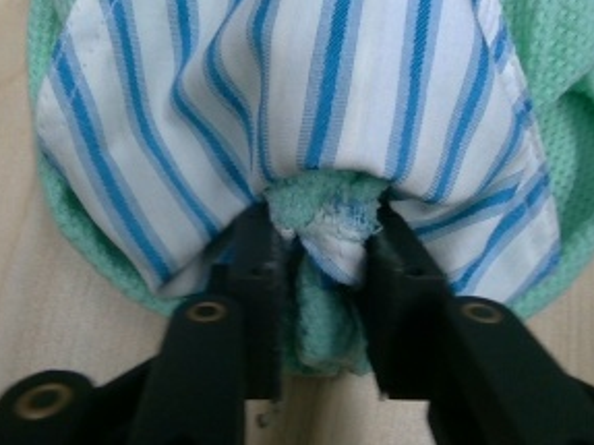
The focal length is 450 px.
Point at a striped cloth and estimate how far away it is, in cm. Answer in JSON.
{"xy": [245, 75], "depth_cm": 8.2}
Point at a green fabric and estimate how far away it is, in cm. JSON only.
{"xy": [580, 9], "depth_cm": 9.1}
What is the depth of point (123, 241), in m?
0.092
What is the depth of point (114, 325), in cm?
11.0
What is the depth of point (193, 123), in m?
0.092
